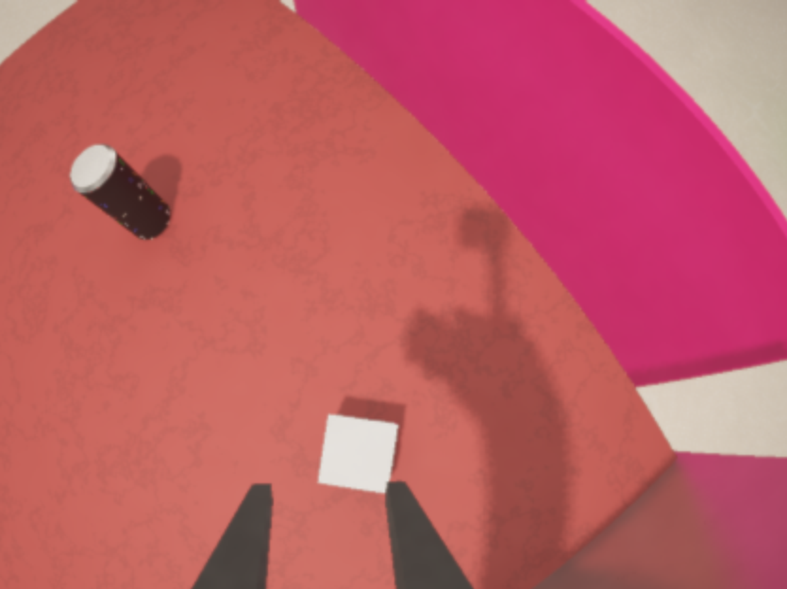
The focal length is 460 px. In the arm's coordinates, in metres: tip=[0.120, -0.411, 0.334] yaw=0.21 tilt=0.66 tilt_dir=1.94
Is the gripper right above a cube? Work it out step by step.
Cube: pixel (357, 454)
Where the gripper would land, going straight down: (369, 440)
Error right in the image ≈ -0.010 m
Error up in the image ≈ -0.011 m
Image right, in the arm's axes = (cos(yaw), sin(yaw)) = (cos(0.21), sin(0.21)) = (0.978, 0.208)
Image up, in the arm's axes = (-sin(yaw), cos(yaw)) = (-0.208, 0.978)
Move = error right · image right + error up · image up = -0.010 · (0.978, 0.208) + (-0.011) · (-0.208, 0.978) = (-0.007, -0.013) m
Goal = tip + move = (0.120, -0.411) + (-0.007, -0.013) = (0.113, -0.424) m
Length of the move = √((-0.007)² + (-0.013)²) = 0.015 m
Lined up (within 0.02 m)? 0.015 < 0.02, so yes
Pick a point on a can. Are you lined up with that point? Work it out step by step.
Can: pixel (119, 191)
Where the gripper would land, going straight down: (369, 440)
Error right in the image ≈ -0.223 m
Error up in the image ≈ 0.228 m
Image right, in the arm's axes = (cos(yaw), sin(yaw)) = (cos(0.21), sin(0.21)) = (0.978, 0.208)
Image up, in the arm's axes = (-sin(yaw), cos(yaw)) = (-0.208, 0.978)
Move = error right · image right + error up · image up = -0.223 · (0.978, 0.208) + 0.228 · (-0.208, 0.978) = (-0.266, 0.177) m
Goal = tip + move = (0.120, -0.411) + (-0.266, 0.177) = (-0.146, -0.234) m
Length of the move = √((-0.266)² + 0.177²) = 0.320 m
Lined up (within 0.02 m)? 0.320 ≥ 0.02, so no
